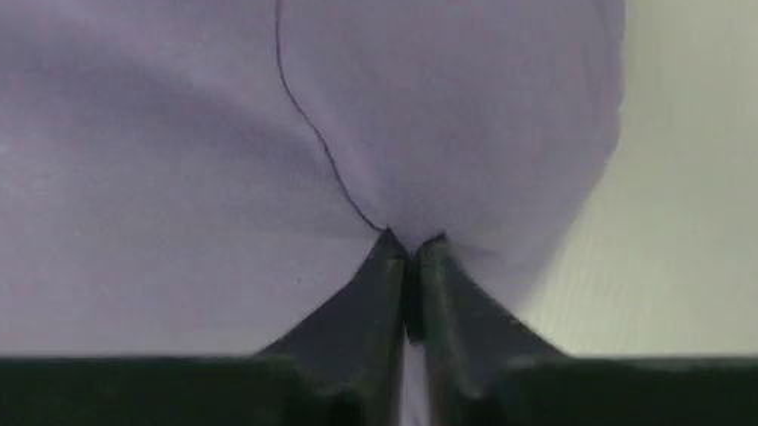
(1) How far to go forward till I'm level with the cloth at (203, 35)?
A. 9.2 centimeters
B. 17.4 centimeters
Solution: A.
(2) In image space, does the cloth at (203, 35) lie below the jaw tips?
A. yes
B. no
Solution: B.
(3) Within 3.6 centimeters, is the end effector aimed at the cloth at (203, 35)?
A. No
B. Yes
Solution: A.
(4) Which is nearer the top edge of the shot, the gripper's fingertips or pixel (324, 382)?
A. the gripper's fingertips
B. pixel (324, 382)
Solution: A.
